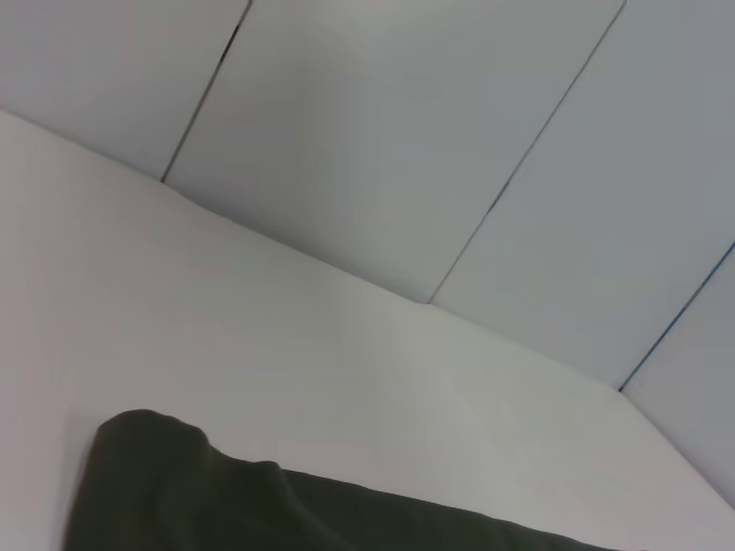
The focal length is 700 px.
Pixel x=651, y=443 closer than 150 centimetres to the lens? Yes.
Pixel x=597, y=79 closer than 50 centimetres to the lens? No.
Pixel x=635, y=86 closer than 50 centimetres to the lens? No.
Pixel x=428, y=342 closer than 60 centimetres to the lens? No.
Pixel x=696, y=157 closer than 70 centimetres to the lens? No.
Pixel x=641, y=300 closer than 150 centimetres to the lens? Yes.
